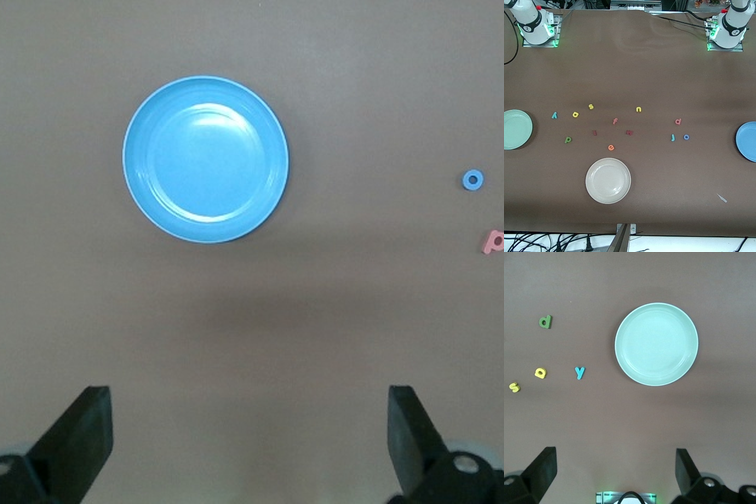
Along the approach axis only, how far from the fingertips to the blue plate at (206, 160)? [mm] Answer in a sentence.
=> I'd say 421 mm.
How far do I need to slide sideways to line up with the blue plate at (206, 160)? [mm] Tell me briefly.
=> Close to 82 mm left.
